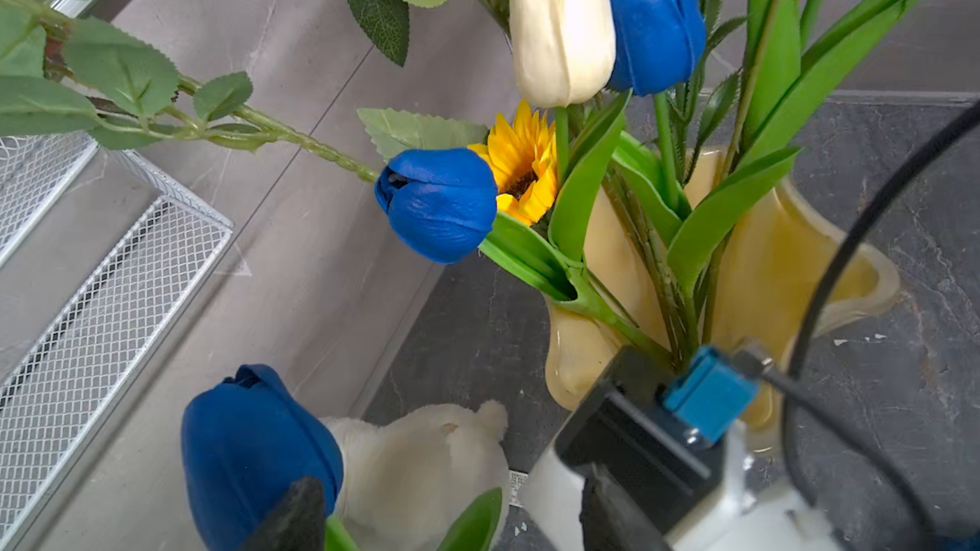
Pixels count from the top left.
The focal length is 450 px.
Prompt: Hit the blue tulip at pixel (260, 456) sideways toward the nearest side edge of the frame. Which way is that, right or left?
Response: Left.

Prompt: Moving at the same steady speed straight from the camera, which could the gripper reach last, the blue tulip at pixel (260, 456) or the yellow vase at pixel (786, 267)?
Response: The yellow vase.

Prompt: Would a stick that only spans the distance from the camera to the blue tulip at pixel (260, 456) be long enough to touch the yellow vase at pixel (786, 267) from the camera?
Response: No.

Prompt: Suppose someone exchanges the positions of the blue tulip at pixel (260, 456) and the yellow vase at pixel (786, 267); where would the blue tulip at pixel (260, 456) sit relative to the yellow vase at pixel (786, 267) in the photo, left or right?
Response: Right.

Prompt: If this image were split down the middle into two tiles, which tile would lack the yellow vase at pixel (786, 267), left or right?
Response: Left.

